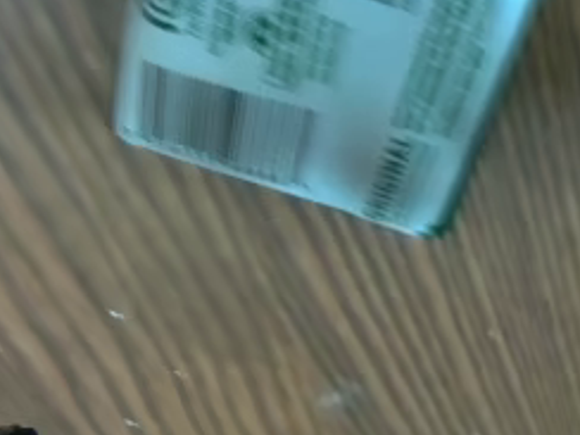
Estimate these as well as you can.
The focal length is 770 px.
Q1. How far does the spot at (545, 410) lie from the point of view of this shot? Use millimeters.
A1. 181 millimeters

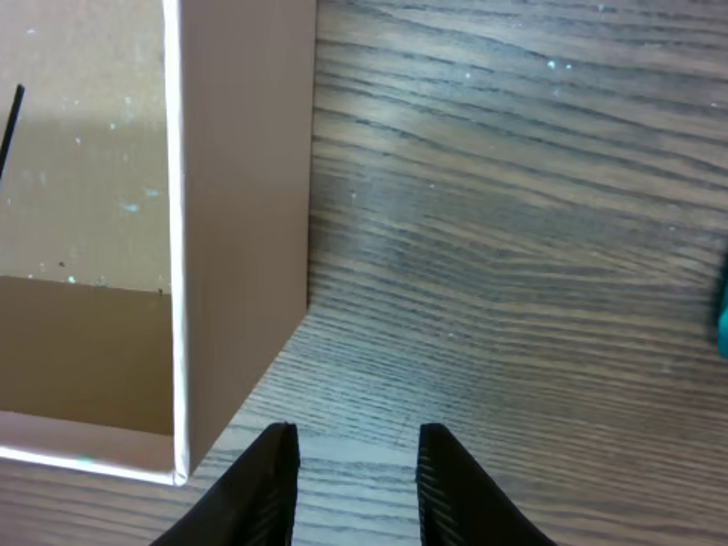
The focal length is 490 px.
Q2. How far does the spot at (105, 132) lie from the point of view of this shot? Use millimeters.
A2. 186 millimeters

